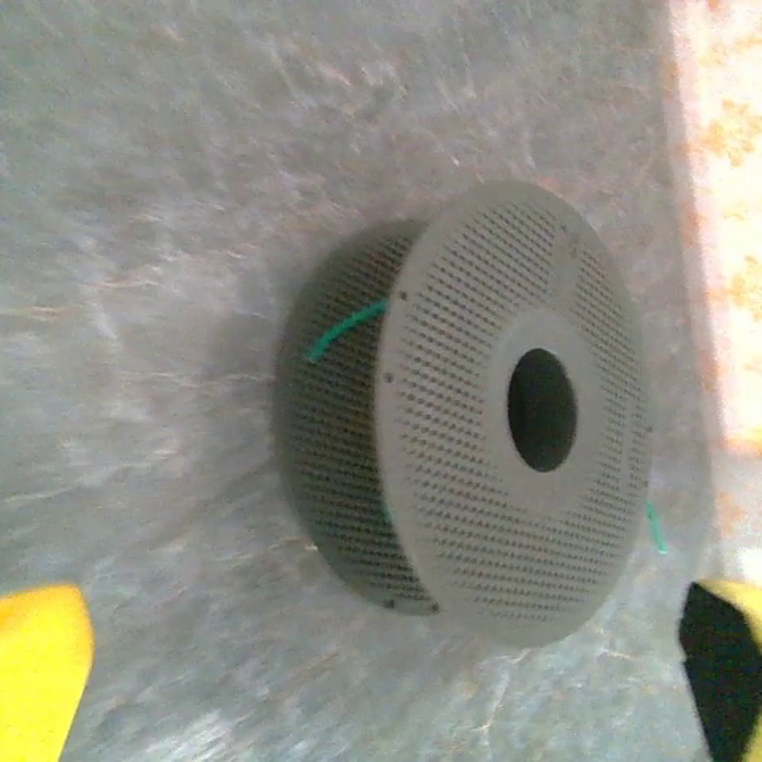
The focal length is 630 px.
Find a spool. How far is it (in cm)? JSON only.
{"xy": [462, 437], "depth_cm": 23.4}
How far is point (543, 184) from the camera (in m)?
0.406
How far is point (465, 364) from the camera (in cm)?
23.8
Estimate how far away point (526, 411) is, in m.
0.303
